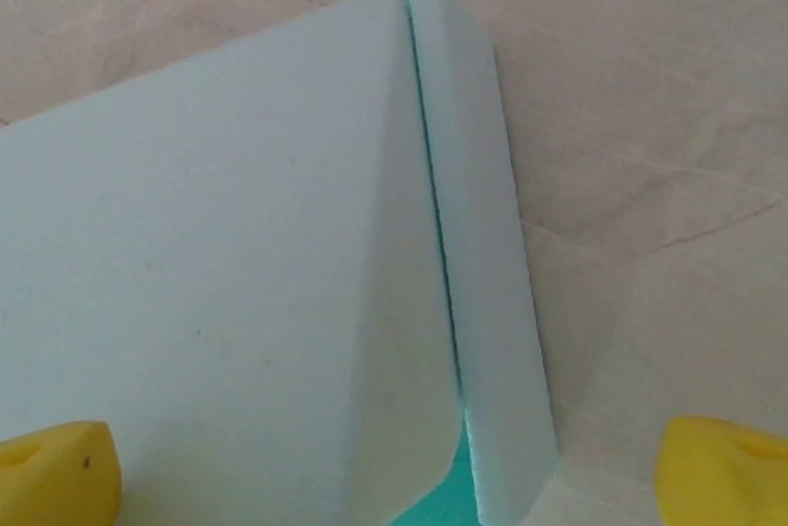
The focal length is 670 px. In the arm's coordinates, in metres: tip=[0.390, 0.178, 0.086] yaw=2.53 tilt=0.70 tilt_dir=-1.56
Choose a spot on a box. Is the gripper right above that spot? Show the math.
Box: pixel (180, 303)
Spot straight below the gripper: (384, 454)
Gap right in the image ≈ -0.040 m
Gap up in the image ≈ 0.021 m
Image right, in the arm's axes = (cos(yaw), sin(yaw)) = (cos(2.53), sin(2.53)) = (-0.819, 0.574)
Image up, in the arm's axes = (-sin(yaw), cos(yaw)) = (-0.574, -0.819)
Move = gap right × image right + gap up × image up = -0.040 × (-0.819, 0.574) + 0.021 × (-0.574, -0.819) = (0.021, -0.040) m
Target = tip + move = (0.390, 0.178) + (0.021, -0.040) = (0.411, 0.138) m
Length of the move = √(0.021² + (-0.040)²) = 0.045 m
Lined up (within 0.02 m)? 0.045 ≥ 0.02, so no
